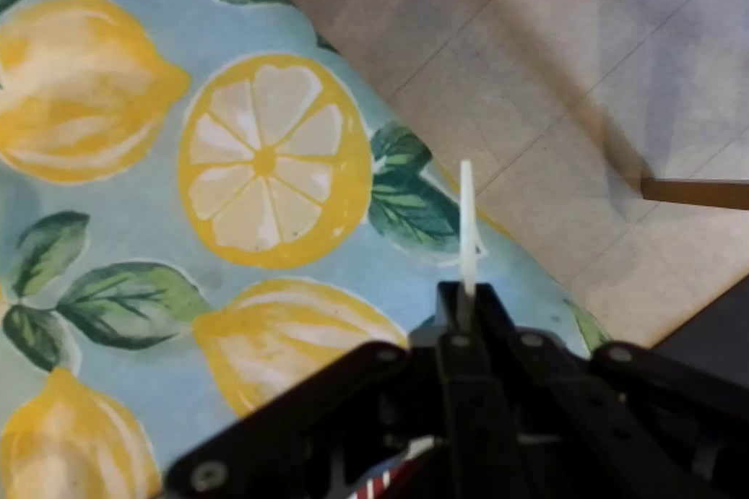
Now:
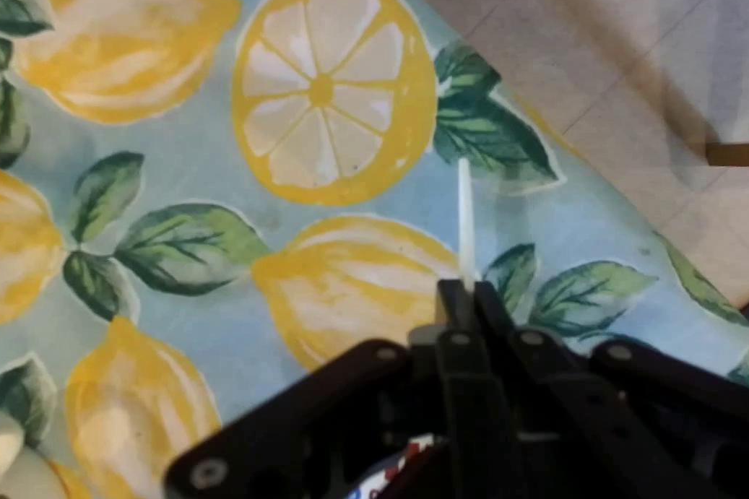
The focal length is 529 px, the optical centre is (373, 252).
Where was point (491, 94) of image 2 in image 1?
[422, 173]
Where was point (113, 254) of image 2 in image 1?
[54, 308]
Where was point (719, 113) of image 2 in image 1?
[653, 151]
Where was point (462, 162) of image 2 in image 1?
[394, 233]
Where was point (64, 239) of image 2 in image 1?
[5, 293]
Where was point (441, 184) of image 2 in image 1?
[374, 253]
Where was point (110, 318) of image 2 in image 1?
[49, 369]
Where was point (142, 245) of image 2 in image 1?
[85, 300]
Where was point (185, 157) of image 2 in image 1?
[130, 217]
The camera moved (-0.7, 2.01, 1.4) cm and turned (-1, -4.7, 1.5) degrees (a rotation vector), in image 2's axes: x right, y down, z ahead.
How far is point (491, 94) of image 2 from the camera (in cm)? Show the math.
In image 1: (422, 173)
Lens distortion: small
Corrected for the turn = (422, 173) rotated by (1, 4.7, -1.5) degrees = (464, 161)
Parallax in y = 161 - 94 = 67 px
Pixels from centre = 161 - 252 = -91 px
Depth = (focal length · move down - pixels from centre · move ahead) / parallax = (529 · 2.01 - (-91) · 1.4) / 67 = (1063.29 - (-127.4)) / 67 = 1190.69 / 67 = 17.8 cm
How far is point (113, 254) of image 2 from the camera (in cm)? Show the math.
In image 1: (54, 308)
Lens distortion: small
Corrected for the turn = (54, 308) rotated by (1, 4.7, -1.5) degrees = (112, 304)
Parallax in y = 304 - 254 = 50 px
Pixels from centre = 304 - 252 = 52 px
Depth = (focal length · move down - pixels from centre · move ahead) / parallax = (529 · 2.01 - 52 · 1.4) / 50 = (1063.29 - 72.8) / 50 = 990.49 / 50 = 19.8 cm
